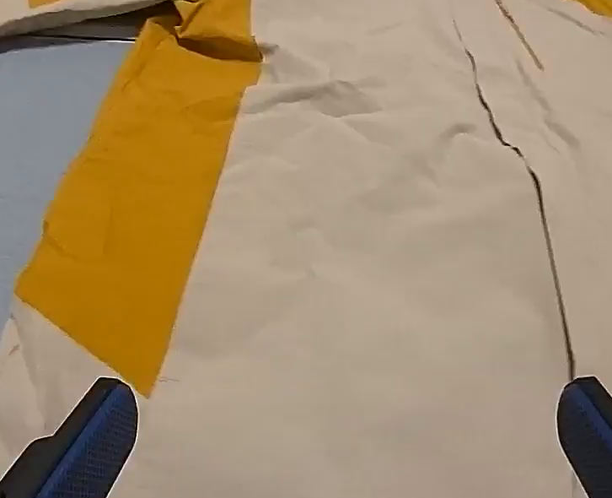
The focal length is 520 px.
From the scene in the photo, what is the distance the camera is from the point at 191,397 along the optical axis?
0.760 feet

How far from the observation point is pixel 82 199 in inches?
11.25

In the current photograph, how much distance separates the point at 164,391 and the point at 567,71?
45.3 centimetres

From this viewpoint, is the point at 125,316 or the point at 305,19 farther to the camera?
the point at 305,19

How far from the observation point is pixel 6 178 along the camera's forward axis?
1.069 feet

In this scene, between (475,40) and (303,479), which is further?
(475,40)

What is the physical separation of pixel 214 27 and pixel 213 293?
0.246 m

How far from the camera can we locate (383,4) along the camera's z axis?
47.3 cm

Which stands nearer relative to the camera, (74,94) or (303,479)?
(303,479)

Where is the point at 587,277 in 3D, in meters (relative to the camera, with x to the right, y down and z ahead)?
(0.170, 0.018, 0.281)

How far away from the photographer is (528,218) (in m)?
0.306

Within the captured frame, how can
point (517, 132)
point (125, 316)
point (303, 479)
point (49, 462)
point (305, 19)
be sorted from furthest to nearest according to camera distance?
point (305, 19) → point (517, 132) → point (125, 316) → point (303, 479) → point (49, 462)

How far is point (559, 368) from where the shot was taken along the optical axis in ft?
0.805

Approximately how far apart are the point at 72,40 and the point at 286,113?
0.241 metres

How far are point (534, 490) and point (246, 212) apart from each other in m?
0.216

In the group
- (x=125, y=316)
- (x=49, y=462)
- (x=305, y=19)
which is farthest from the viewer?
(x=305, y=19)

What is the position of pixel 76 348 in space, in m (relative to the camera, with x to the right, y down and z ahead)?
(-0.112, 0.048, 0.232)

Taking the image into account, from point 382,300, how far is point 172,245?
119 mm

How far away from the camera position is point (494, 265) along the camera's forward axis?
0.935 feet

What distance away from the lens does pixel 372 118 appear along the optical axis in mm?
357

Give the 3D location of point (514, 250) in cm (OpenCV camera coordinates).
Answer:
(12.4, 0.1, 29.1)

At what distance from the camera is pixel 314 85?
372 mm

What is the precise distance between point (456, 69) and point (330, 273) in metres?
0.246
